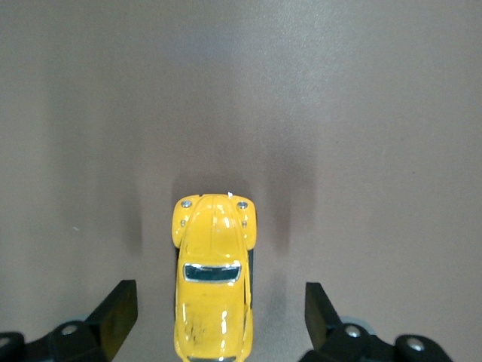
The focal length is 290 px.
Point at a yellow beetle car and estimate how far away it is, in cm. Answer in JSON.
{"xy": [215, 225], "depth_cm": 15.0}
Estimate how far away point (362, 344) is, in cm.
9.8
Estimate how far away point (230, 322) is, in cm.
14.7
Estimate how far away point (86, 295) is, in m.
0.177
